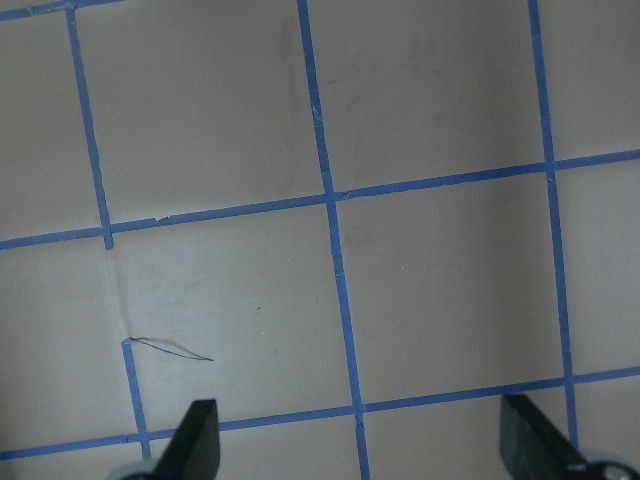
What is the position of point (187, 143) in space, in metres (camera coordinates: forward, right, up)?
(0.497, -0.144, 0.103)

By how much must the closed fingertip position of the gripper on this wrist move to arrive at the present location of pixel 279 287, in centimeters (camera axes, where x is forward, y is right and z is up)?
(35.2, -5.9, 0.5)

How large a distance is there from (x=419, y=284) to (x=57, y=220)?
1.318 feet

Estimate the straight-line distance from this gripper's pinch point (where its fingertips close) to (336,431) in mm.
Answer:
401

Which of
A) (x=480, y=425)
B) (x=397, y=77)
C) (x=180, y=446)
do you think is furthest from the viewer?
(x=480, y=425)

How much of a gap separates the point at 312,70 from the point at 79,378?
42.8cm

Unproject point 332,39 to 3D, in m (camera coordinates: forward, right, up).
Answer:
(0.486, 0.011, 0.209)

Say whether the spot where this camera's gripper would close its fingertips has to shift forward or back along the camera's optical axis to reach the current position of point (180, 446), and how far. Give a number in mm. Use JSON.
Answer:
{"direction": "back", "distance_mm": 44}

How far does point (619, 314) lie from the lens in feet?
1.681

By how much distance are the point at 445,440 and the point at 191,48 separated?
1.680 ft

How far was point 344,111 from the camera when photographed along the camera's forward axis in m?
0.493

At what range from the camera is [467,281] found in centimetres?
51.0

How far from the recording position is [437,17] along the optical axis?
1.583ft

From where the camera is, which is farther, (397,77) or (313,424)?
(313,424)

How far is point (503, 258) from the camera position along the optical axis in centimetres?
50.7

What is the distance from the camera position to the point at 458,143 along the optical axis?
1.625 feet

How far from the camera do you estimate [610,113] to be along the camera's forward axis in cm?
49.1

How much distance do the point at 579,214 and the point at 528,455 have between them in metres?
0.446

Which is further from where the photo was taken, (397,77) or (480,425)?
(480,425)

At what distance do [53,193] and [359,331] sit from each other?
366mm

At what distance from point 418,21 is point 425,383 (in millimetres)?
390

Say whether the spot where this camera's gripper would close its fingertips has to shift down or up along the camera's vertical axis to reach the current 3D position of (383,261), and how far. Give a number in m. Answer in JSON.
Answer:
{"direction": "up", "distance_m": 0.034}

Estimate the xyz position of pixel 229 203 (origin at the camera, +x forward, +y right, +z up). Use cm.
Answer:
(50.3, -10.0, 4.0)

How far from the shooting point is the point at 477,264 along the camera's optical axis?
50.8cm

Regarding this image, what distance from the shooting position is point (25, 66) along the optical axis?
19.32 inches

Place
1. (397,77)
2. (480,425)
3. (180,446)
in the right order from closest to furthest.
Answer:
(180,446) → (397,77) → (480,425)
